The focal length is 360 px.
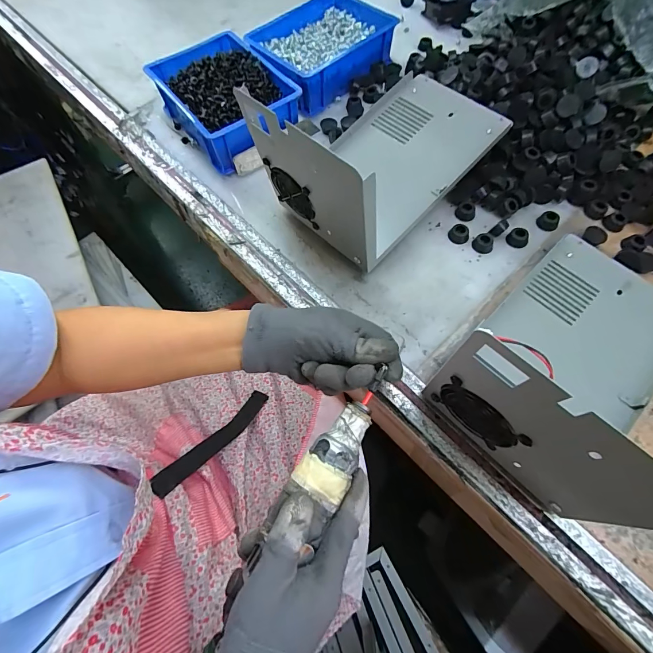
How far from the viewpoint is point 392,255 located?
1.430 feet

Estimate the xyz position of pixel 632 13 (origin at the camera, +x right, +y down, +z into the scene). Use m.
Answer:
(0.376, -0.385, 0.444)

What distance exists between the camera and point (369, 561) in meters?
0.551

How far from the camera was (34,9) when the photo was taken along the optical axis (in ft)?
2.322

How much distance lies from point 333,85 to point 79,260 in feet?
2.083

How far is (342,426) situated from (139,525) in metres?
0.146

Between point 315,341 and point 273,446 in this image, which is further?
point 273,446

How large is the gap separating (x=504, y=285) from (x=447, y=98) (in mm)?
268

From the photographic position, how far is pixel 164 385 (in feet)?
1.594

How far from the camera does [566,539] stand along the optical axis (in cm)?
30.6

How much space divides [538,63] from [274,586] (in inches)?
24.88

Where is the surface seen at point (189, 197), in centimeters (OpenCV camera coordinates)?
(-18.5, -17.3, 48.4)

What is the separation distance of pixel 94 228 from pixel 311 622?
4.550ft

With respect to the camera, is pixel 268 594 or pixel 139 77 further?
pixel 139 77

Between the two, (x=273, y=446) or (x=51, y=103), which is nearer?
(x=273, y=446)

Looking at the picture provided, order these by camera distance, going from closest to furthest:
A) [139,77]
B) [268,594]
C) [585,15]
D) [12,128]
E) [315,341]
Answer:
1. [268,594]
2. [315,341]
3. [585,15]
4. [139,77]
5. [12,128]

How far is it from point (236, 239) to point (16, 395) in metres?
0.271

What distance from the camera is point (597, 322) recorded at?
374 mm

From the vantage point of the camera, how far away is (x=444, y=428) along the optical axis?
1.142ft

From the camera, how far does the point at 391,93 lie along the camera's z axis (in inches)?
19.15

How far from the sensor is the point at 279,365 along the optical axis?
0.320 meters

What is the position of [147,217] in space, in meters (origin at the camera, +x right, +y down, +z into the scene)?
(-0.705, -0.429, 1.421)

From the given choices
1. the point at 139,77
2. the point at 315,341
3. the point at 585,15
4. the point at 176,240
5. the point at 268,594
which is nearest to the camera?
the point at 268,594
